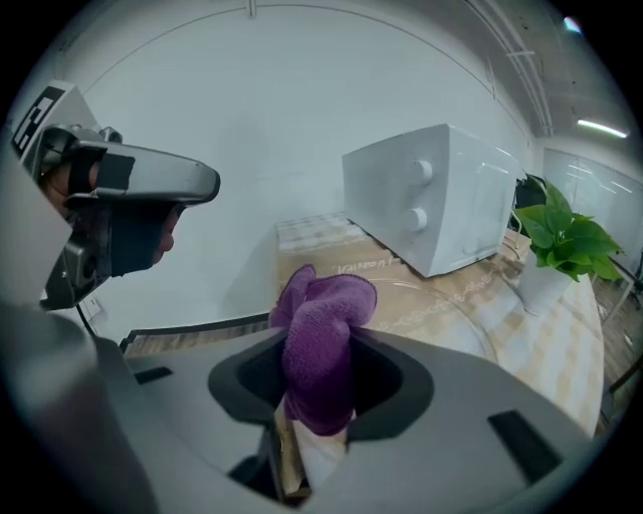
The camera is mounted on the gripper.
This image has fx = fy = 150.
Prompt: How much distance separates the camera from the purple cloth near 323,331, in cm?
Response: roughly 8.3 centimetres

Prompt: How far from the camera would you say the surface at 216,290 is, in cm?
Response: roughly 91.9 centimetres

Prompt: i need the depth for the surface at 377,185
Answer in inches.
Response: roughly 13.1 inches

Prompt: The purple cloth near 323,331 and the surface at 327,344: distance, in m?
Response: roughly 0.008 metres

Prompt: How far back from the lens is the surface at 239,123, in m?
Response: roughly 0.549 metres

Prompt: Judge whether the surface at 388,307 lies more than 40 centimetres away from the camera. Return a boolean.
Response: false

